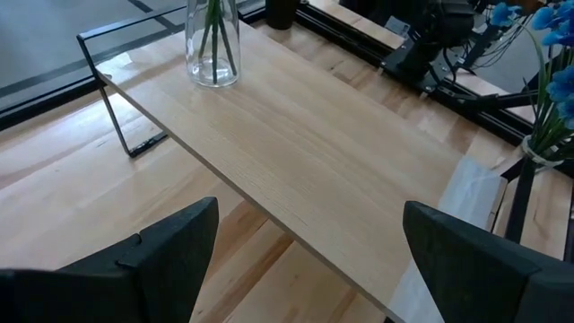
> i need the depth for the surface at <383, 144>
(in inches)
12 in
> How far does the surface at <360, 238> lie from the point of view of this shot? (in inches)
9 in
> What's the range from the camera to the surface at <545, 201>? (in inches)
19 in
> What distance separates the surface at <33, 47> from the camera? (in inches)
68 in
